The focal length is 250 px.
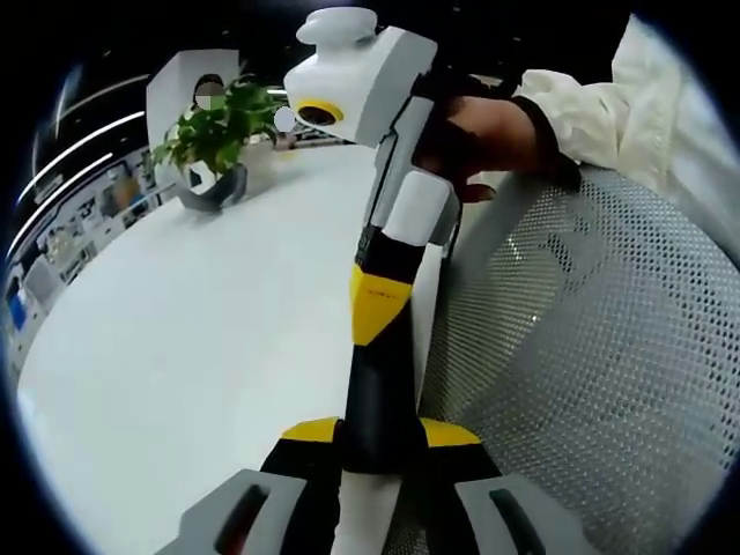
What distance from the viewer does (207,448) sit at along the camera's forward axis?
3.94 inches

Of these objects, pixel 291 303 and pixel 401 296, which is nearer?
pixel 401 296

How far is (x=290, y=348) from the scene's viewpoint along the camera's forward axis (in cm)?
16.4

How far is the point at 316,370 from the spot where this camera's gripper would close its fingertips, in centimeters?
4.8

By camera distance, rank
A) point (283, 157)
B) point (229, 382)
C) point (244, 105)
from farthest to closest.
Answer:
point (283, 157) > point (244, 105) > point (229, 382)

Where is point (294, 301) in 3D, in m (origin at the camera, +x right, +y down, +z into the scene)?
(-0.076, 0.005, 0.203)

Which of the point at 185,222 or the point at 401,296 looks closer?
the point at 401,296

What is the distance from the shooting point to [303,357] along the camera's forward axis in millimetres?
158

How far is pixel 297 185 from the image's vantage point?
50.1cm

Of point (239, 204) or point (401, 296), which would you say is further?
point (239, 204)

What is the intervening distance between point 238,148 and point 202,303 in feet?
1.39

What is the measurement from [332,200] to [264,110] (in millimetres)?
340

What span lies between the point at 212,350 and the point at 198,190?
0.95 metres

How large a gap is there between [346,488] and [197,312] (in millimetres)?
207

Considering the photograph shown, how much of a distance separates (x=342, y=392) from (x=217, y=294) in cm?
17.3

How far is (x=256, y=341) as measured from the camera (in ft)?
0.55

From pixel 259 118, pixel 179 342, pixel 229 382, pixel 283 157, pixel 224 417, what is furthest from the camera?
pixel 283 157

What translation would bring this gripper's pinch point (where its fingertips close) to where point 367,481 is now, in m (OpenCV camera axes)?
(-0.005, 0.044, -0.026)

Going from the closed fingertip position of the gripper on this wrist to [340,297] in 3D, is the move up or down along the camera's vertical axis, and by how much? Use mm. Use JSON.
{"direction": "up", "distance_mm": 49}

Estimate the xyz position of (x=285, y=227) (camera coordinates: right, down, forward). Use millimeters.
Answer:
(-139, -98, 322)

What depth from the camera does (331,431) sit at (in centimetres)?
8.9

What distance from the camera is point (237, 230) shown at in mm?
330

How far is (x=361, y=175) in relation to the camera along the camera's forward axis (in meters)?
0.54

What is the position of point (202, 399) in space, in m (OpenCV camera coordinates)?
(-0.125, 0.073, 0.126)

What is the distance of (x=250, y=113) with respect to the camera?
382mm

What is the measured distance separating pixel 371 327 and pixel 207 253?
294 mm

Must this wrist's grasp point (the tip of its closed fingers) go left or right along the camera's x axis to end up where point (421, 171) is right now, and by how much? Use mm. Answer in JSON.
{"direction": "right", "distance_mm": 20}
